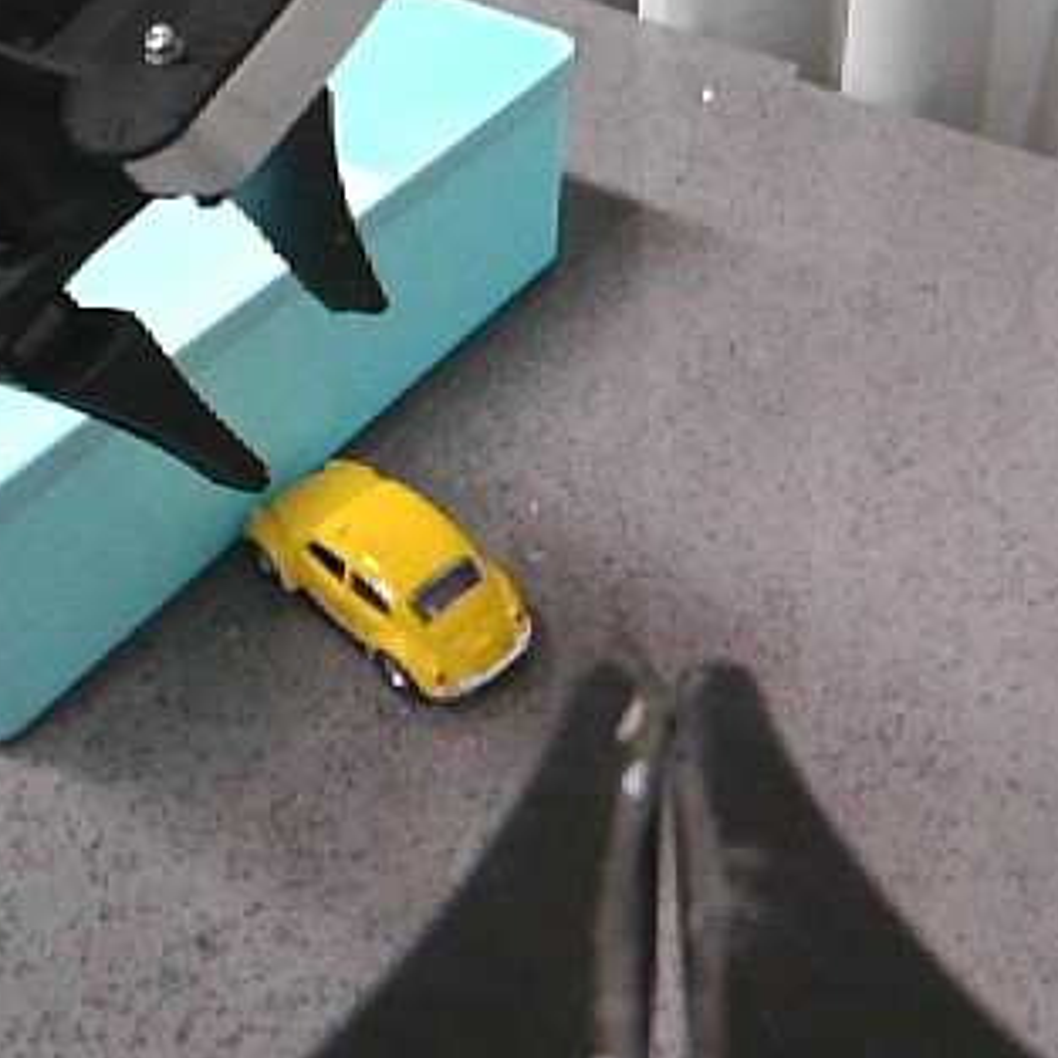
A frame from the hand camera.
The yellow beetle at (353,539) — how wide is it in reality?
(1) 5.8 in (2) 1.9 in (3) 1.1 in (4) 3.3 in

(2) 1.9 in

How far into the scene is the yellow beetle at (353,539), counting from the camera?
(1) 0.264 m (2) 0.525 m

(2) 0.525 m

